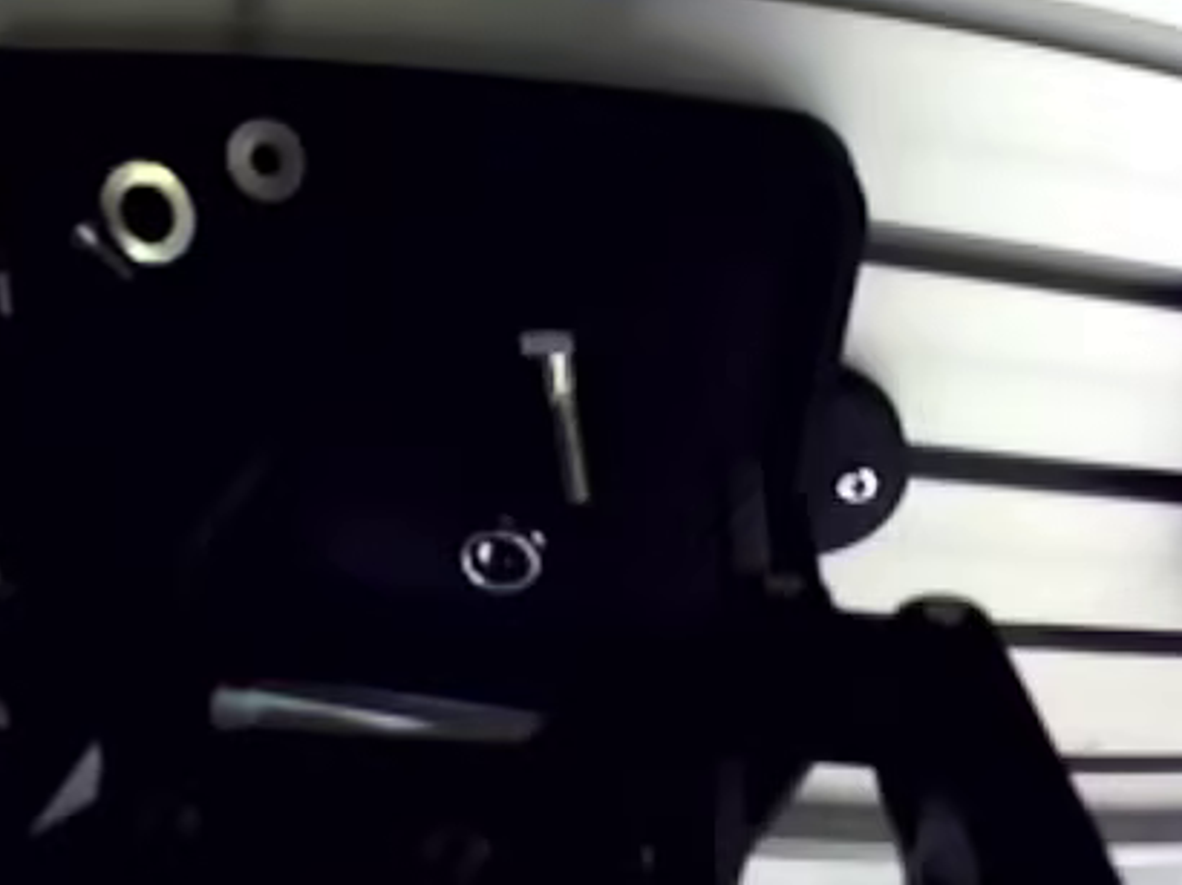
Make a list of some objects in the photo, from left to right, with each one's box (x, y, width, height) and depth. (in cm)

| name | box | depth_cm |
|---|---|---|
| metal washer | [98, 159, 98, 106] | 20.2 |
| metal washer | [225, 118, 81, 87] | 20.5 |
| metal bolt | [519, 332, 72, 175] | 20.6 |

